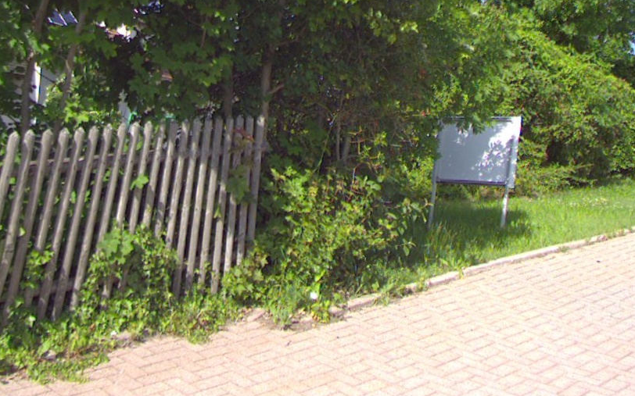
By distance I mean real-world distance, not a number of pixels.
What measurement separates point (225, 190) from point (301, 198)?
65 cm

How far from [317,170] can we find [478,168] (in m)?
3.73

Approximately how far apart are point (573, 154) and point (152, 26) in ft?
31.6

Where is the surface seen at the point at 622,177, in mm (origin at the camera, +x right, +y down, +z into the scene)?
(5860, -428, 16077)

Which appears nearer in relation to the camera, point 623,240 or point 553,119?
point 623,240

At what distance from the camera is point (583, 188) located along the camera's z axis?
548 inches

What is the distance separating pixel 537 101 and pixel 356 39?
8.09m

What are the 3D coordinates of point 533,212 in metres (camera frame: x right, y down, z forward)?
(2.62, 0.14, 10.07)

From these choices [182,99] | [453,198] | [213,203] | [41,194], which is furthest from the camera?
[453,198]

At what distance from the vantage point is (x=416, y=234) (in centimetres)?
830

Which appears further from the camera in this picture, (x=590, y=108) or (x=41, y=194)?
(x=590, y=108)

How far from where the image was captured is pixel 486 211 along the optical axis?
418 inches

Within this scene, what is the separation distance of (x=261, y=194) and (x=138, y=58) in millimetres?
1380

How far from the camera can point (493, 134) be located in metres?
9.29

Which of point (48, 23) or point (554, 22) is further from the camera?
point (554, 22)

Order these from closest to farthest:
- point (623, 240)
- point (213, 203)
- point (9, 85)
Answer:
1. point (9, 85)
2. point (213, 203)
3. point (623, 240)

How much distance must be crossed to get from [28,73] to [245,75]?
1.99 m

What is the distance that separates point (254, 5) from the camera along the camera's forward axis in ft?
16.9

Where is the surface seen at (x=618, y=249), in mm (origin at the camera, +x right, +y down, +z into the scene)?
(3003, 470, 8460)

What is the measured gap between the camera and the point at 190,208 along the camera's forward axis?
16.3 ft

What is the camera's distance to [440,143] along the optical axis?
810cm

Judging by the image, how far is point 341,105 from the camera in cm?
600

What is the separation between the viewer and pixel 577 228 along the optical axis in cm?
893
